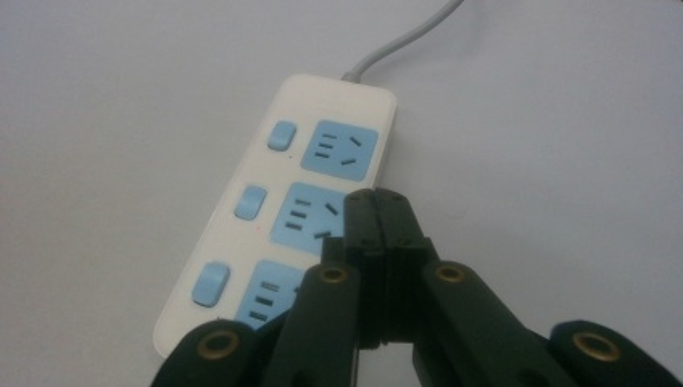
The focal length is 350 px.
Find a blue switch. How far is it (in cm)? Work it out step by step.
Pixel: (211, 279)
Edges: (199, 278), (222, 289)
Size in the image = sqrt((222 - 199)^2 + (289 - 278)^2) = 25 px
Physical size: about 1.1 cm
Distance from the camera = focal length * physical size / size in the image = 350 * 1.1 / 25 = 15.4 cm
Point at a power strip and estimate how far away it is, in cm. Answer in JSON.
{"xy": [311, 160], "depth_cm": 18.1}
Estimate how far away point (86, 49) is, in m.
0.274
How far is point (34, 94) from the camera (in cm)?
25.1
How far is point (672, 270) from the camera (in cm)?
18.1
